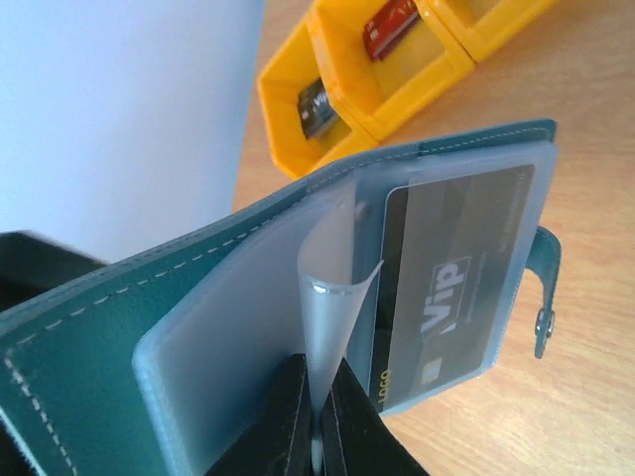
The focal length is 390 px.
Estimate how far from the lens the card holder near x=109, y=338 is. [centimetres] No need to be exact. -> The camera is 7 cm from the card holder near x=109, y=338.
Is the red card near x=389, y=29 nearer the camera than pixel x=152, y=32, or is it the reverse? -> That's the red card near x=389, y=29.
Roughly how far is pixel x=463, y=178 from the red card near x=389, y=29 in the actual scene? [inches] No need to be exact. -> About 16 in.
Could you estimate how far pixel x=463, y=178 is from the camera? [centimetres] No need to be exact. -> Around 11 cm.
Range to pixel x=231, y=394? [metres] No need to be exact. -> That's 0.08 m.
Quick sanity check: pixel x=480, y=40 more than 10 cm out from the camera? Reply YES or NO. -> YES
